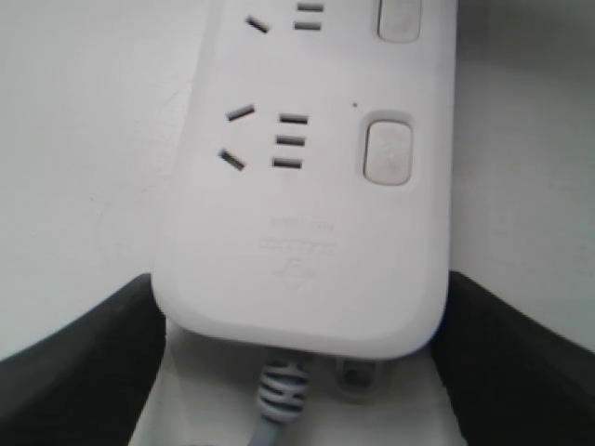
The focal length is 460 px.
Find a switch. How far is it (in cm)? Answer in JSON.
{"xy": [389, 150], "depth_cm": 10.8}
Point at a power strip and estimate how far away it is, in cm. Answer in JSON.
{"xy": [304, 242], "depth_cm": 10.0}
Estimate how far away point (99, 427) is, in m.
0.06
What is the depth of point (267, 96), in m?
0.11
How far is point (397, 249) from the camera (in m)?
0.10
